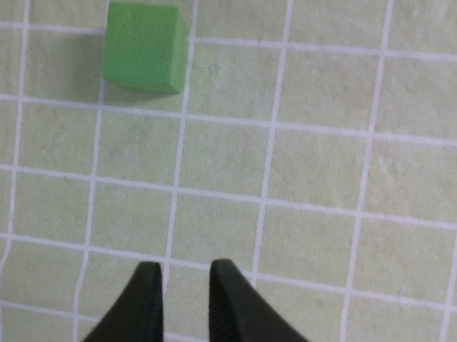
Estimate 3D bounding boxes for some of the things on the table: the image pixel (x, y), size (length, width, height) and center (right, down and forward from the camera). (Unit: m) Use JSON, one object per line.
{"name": "green block", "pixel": [146, 45], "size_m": [0.039, 0.036, 0.035], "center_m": [-0.040, -0.060, 0.223]}

